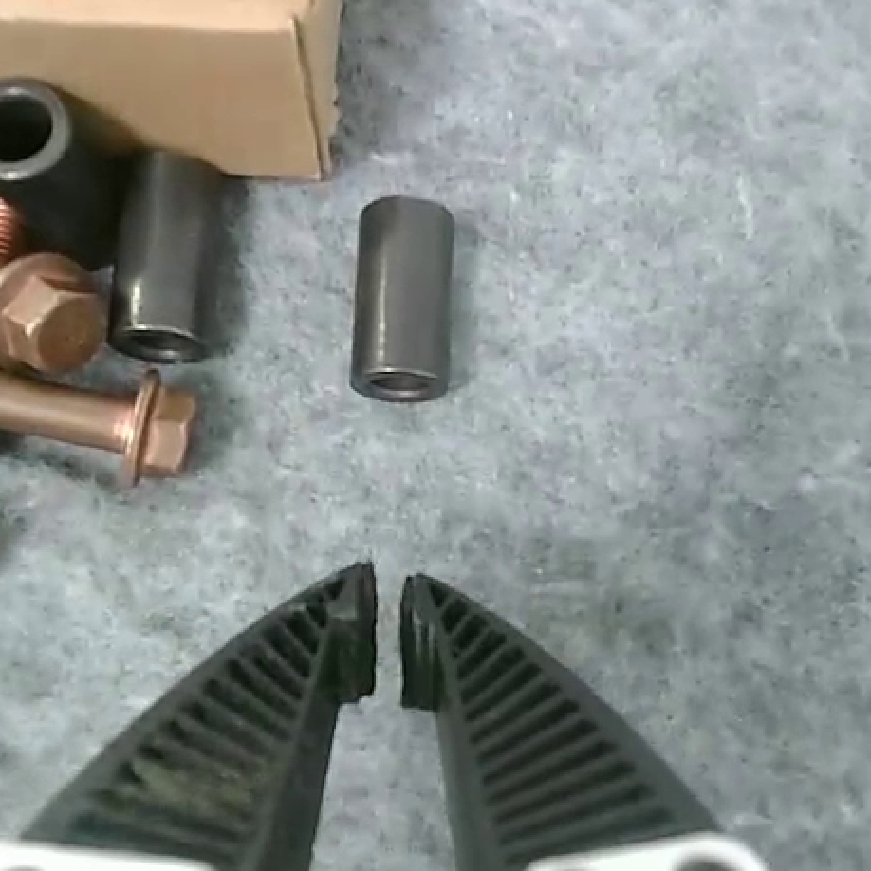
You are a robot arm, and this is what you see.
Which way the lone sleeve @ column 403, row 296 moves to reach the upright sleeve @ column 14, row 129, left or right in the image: left.
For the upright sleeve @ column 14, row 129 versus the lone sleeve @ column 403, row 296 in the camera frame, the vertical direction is up.
